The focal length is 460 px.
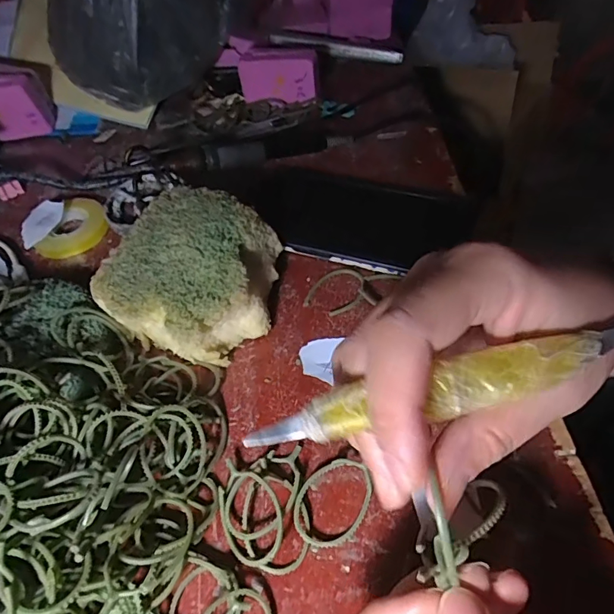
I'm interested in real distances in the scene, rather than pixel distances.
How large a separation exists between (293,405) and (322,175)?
201 millimetres

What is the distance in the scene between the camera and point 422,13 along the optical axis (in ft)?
1.77

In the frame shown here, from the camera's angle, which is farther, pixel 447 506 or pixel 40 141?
pixel 40 141

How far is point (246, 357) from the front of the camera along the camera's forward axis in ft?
0.93

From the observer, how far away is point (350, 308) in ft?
0.98

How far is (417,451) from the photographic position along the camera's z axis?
13.1 centimetres

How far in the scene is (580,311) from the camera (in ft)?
0.52

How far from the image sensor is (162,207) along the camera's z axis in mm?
299

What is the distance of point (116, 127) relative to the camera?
0.45 meters

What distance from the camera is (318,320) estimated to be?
0.966ft

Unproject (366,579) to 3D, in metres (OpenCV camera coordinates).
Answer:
(0.027, 0.123, 0.206)

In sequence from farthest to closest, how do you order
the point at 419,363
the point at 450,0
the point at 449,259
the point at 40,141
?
the point at 450,0 → the point at 40,141 → the point at 449,259 → the point at 419,363

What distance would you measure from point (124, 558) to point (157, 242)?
17.3 centimetres

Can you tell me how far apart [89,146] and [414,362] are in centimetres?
42.2

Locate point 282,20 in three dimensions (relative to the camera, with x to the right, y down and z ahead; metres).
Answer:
(-0.030, -0.347, 0.553)

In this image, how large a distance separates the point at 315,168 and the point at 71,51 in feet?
0.77

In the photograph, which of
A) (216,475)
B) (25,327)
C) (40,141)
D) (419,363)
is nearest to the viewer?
(419,363)

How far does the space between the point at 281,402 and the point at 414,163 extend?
0.24 metres

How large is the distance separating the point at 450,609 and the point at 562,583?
88 mm

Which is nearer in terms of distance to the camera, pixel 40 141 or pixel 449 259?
pixel 449 259

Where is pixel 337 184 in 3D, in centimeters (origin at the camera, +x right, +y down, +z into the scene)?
(2.4, -9.9, 36.6)

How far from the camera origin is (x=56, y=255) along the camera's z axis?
0.35 m

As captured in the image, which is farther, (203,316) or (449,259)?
(203,316)
